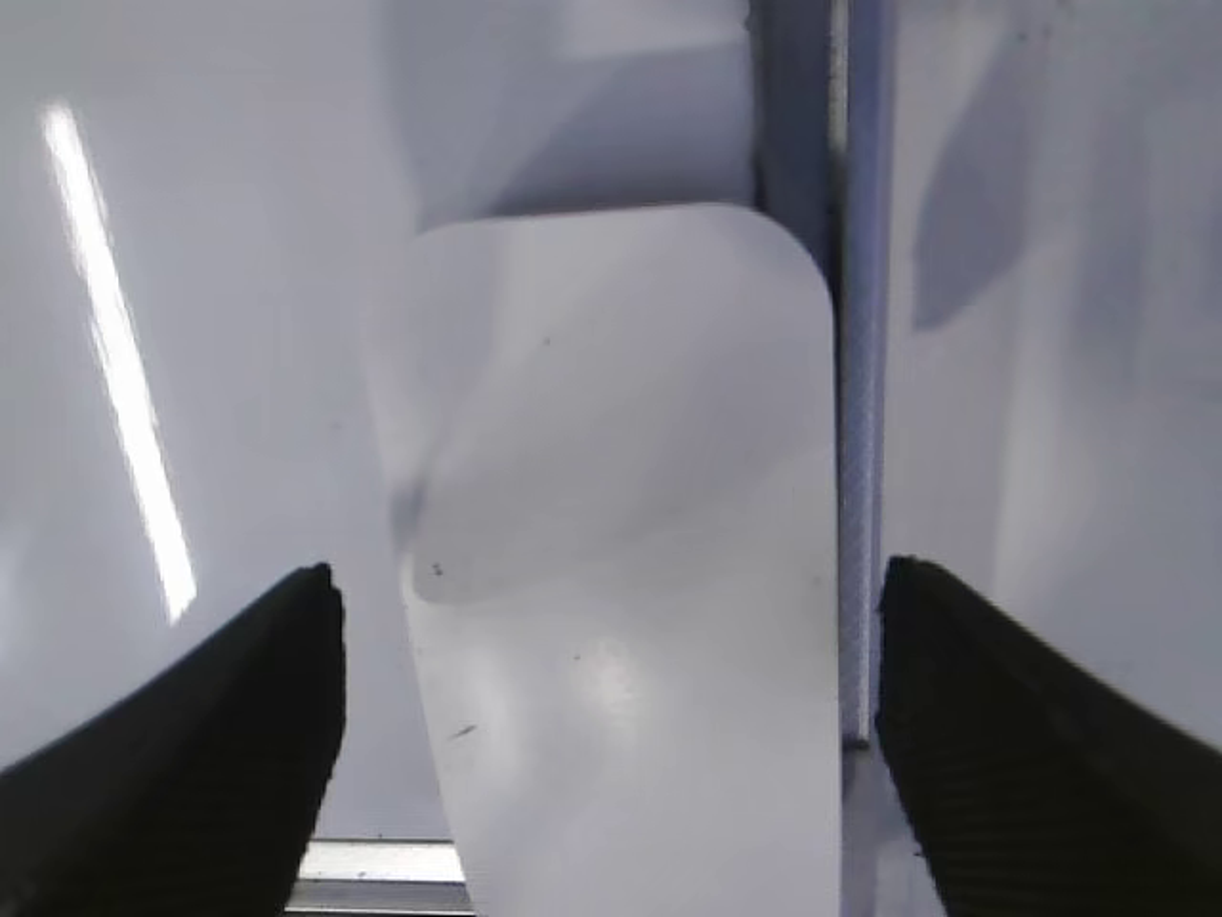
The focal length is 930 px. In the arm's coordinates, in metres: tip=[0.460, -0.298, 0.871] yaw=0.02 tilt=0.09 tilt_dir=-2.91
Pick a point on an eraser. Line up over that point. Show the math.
Eraser: pixel (619, 554)
Going straight down, the gripper lands at: (611, 574)
Error right in the picture ≈ 0.001 m
Error up in the picture ≈ 0.003 m
Picture right, in the arm's axes = (cos(yaw), sin(yaw)) = (cos(0.02), sin(0.02)) = (1.000, 0.020)
Picture up, in the arm's axes = (-sin(yaw), cos(yaw)) = (-0.020, 1.000)
Move = error right × picture right + error up × picture up = 0.001 × (1.000, 0.020) + 0.003 × (-0.020, 1.000) = (0.001, 0.003) m
Target = tip + move = (0.460, -0.298) + (0.001, 0.003) = (0.461, -0.295) m
Distance to move = √(0.001² + 0.003²) = 0.003 m
Lined up before the move (within 0.02 m)? 0.003 < 0.02, so yes
